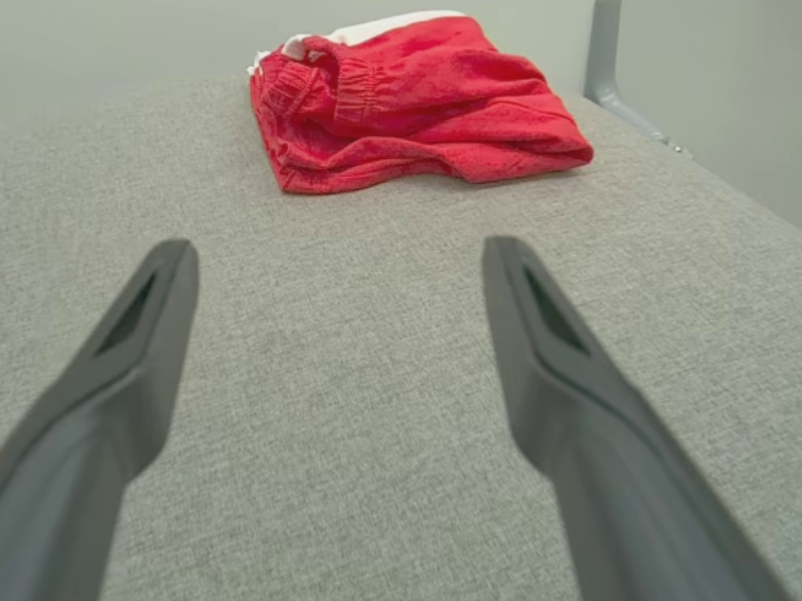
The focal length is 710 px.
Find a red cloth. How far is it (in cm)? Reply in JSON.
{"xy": [400, 104], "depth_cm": 34.7}
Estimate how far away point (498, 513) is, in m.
0.214
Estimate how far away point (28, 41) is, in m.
0.770
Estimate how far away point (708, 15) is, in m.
2.121
